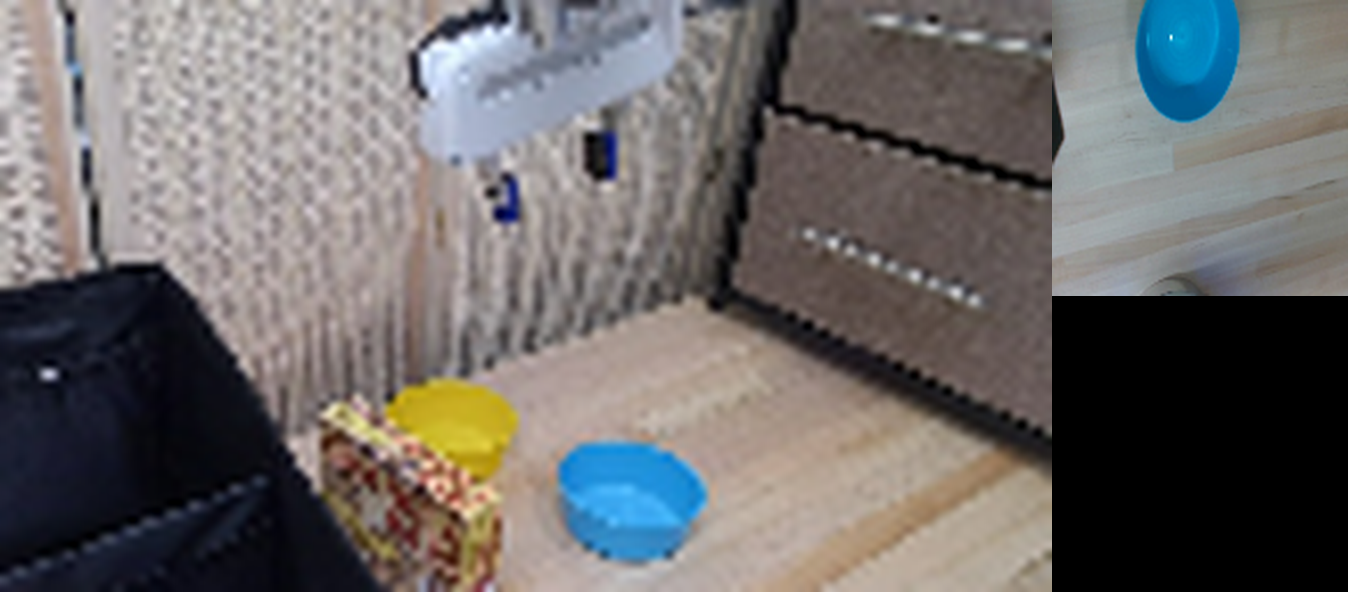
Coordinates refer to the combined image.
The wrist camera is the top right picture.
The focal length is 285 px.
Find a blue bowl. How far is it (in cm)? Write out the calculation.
Location: (1187, 56)
Endpoints: (1136, 61), (1236, 61)
Span in the image = 1236 − 1136 = 100 px
Real span ≈ 11.0 cm
Distance from the camera = focal length × real span ÷ span in the image = 285 × 11.0 ÷ 100 = 31.4 cm
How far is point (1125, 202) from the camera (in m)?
0.376
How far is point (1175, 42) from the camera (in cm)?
32.5
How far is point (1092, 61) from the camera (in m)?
0.308
